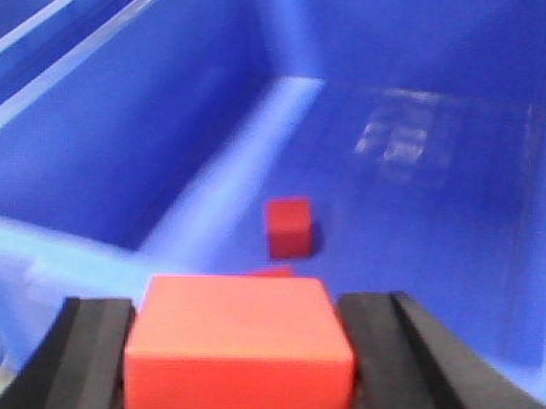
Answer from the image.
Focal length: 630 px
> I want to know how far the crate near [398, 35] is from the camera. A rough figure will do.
67 cm.
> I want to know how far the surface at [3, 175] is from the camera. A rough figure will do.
42 cm.
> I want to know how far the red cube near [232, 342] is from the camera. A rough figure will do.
9 cm.
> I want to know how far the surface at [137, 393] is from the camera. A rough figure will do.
9 cm.
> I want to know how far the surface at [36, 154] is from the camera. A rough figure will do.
44 cm.
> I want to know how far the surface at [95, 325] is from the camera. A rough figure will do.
10 cm.
